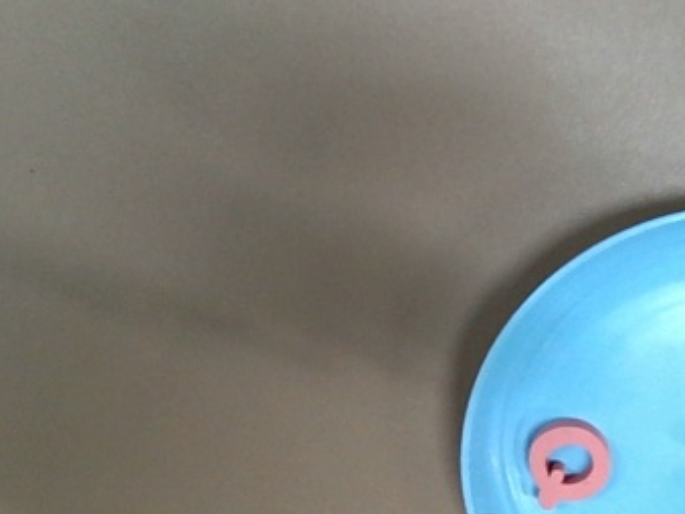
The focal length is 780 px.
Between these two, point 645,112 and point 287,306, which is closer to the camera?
point 645,112

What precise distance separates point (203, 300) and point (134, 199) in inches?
1.84

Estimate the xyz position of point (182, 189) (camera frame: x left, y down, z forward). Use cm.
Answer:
(6.0, -2.5, 31.7)

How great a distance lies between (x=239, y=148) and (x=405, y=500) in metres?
0.156

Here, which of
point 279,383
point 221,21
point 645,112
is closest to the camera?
point 645,112

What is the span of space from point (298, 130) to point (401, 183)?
43 millimetres

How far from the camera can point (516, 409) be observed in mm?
294

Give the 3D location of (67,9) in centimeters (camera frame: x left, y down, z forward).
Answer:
(9.9, -9.0, 31.4)

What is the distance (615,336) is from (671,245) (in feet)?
0.135

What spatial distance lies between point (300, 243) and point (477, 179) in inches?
2.88

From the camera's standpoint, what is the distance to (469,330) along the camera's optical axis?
0.301 metres

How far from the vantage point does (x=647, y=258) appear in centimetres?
27.0

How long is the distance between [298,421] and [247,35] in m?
0.151

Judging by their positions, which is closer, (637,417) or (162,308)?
(637,417)

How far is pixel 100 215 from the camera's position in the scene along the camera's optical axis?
327 millimetres

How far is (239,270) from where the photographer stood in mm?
318

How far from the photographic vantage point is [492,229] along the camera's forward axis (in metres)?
0.292

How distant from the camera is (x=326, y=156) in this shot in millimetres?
302

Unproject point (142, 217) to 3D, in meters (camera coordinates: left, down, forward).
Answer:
(0.077, -0.015, 0.323)

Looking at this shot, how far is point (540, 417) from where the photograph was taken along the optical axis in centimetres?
29.7

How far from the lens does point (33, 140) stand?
327 millimetres

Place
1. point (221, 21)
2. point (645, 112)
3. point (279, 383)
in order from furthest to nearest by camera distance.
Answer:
point (279, 383), point (221, 21), point (645, 112)

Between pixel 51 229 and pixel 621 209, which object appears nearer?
pixel 621 209
